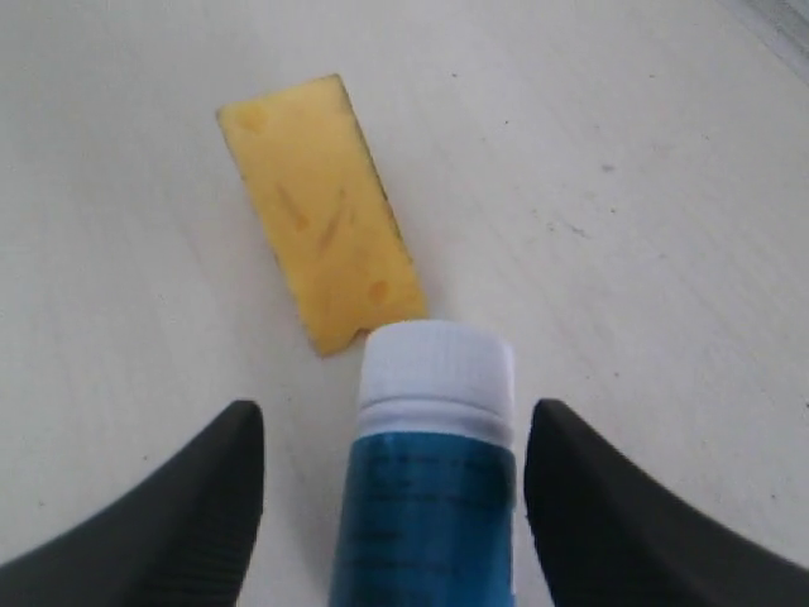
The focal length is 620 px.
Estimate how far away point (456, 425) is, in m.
0.113
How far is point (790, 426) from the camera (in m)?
0.163
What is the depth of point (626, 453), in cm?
16.0
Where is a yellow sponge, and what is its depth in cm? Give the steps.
Position in the image: (296, 142)
Edge pixels: (267, 234), (382, 190)
Apparent span = √((382 − 267)² + (234 − 190)²) = 123 px
Real span ≈ 3.2 cm
Distance from the camera = focal length × real span ÷ apparent span = 620 × 3.2 ÷ 123 = 16.1 cm
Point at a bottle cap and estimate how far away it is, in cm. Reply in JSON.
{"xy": [417, 354], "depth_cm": 12.0}
